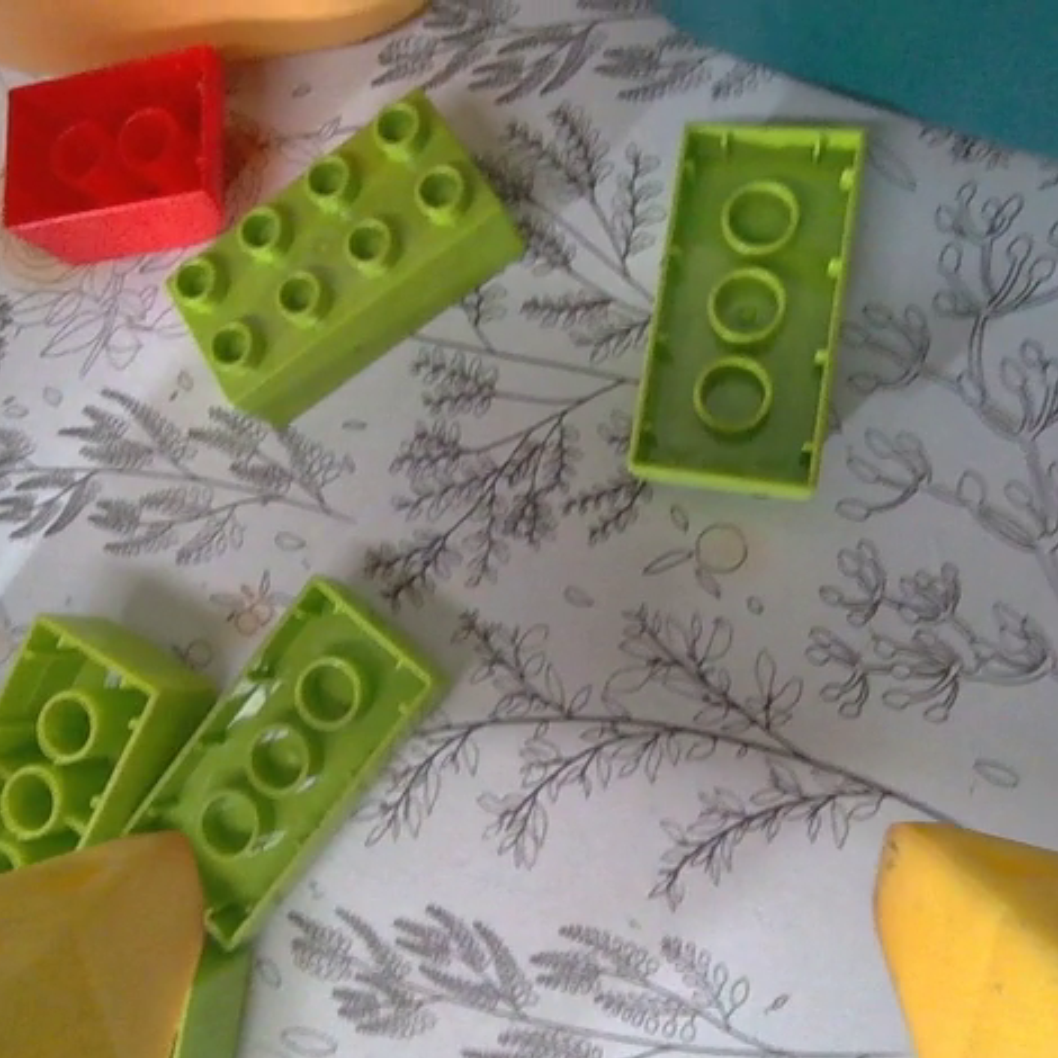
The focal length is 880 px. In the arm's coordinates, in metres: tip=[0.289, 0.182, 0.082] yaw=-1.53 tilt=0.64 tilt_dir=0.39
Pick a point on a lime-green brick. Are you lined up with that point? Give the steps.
Lime-green brick: at (100, 707)
Spot straight below the gripper: (630, 794)
Error right in the picture ≈ -0.095 m
Error up in the picture ≈ 0.016 m
Picture right, in the arm's axes = (cos(yaw), sin(yaw)) = (cos(-1.53), sin(-1.53)) = (0.041, -0.999)
Picture up, in the arm's axes = (-sin(yaw), cos(yaw)) = (0.999, 0.041)
Move = error right * picture right + error up * picture up = -0.095 * (0.041, -0.999) + 0.016 * (0.999, 0.041) = (0.012, 0.096) m
Target = tip + move = (0.289, 0.182) + (0.012, 0.096) = (0.301, 0.278) m
Distance to move = sqrt(0.012^2 + 0.096^2) = 0.097 m
Lined up (within 0.02 m)? 0.097 >= 0.02, so no
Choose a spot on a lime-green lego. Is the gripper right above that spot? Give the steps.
Lime-green lego: at (734, 395)
Spot straight below the gripper: (630, 794)
Error right in the picture ≈ 0.023 m
Error up in the picture ≈ 0.069 m
Picture right, in the arm's axes = (cos(yaw), sin(yaw)) = (cos(-1.53), sin(-1.53)) = (0.041, -0.999)
Picture up, in the arm's axes = (-sin(yaw), cos(yaw)) = (0.999, 0.041)
Move = error right * picture right + error up * picture up = 0.023 * (0.041, -0.999) + 0.069 * (0.999, 0.041) = (0.070, -0.020) m
Target = tip + move = (0.289, 0.182) + (0.070, -0.020) = (0.359, 0.162) m
Distance to move = sqrt(0.070^2 + (-0.020)^2) = 0.073 m
Lined up (within 0.02 m)? 0.073 >= 0.02, so no
